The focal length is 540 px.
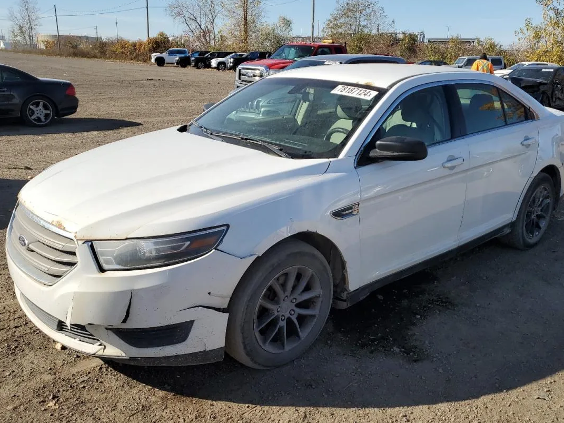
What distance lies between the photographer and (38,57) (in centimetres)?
5664

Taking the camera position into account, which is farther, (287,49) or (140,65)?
(140,65)

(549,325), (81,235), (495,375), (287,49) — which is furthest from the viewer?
(287,49)

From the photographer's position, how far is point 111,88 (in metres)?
22.0

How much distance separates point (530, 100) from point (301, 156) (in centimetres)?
279

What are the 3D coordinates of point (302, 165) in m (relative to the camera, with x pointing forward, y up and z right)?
(3.27, 0.27, 0.12)

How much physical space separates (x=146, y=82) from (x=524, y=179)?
22933 mm

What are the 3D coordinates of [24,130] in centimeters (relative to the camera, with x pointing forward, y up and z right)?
(1190, 176, -560)

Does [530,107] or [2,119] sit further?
[2,119]

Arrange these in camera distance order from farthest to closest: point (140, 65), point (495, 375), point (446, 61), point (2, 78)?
point (140, 65), point (446, 61), point (2, 78), point (495, 375)

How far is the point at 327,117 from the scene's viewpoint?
3.77 m

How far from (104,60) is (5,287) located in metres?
55.5

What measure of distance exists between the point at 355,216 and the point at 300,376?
1.01 meters

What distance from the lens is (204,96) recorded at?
1984cm

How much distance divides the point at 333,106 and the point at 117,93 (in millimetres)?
17776

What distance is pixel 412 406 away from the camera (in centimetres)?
297

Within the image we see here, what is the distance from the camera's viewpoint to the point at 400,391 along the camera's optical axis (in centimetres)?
309

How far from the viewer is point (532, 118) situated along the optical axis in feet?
16.4

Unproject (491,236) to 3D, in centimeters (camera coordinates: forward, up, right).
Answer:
(468, -21, 180)

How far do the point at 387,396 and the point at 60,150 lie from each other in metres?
8.22

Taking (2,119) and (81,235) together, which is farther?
(2,119)

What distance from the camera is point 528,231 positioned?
17.1 feet

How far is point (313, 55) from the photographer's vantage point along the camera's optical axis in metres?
16.8
